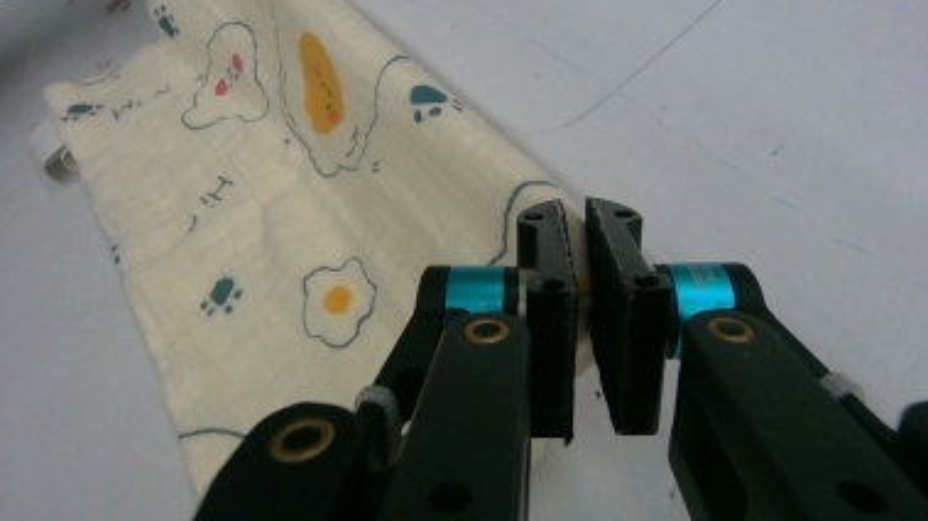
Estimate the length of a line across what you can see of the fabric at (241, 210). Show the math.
Real span ~ 13.9 cm
Endpoints: (139, 326), (391, 42)
Span in pixels = sqrt((391 - 139)**2 + (326 - 42)**2) = 380 px
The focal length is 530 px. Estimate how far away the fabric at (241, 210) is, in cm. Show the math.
Depth = focal length * real span / span in pixels = 530 * 13.9 / 380 = 19.4 cm
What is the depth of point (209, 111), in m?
0.246
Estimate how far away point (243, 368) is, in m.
0.175
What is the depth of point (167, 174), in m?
0.230
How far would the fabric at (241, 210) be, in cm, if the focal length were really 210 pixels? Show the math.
Depth = focal length * real span / span in pixels = 210 * 13.9 / 380 = 7.7 cm
